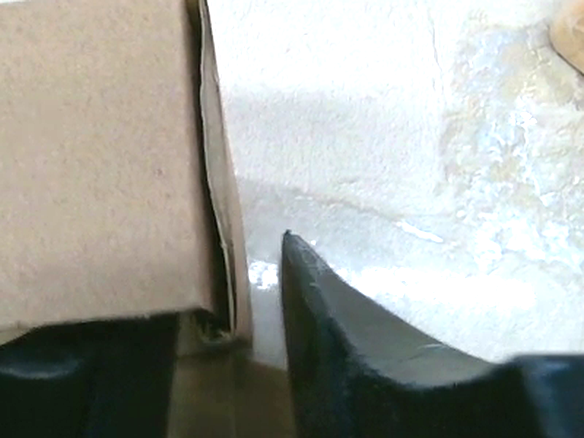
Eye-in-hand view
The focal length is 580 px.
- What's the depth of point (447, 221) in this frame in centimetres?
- Point (447, 221) has a depth from the camera of 16.9 centimetres.
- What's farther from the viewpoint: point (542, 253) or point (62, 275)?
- As for point (542, 253) and point (62, 275), the farther away is point (542, 253).
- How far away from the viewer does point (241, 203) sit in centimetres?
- The camera depth at point (241, 203) is 16.7 centimetres.
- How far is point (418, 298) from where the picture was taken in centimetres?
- The camera depth at point (418, 298) is 16.4 centimetres.
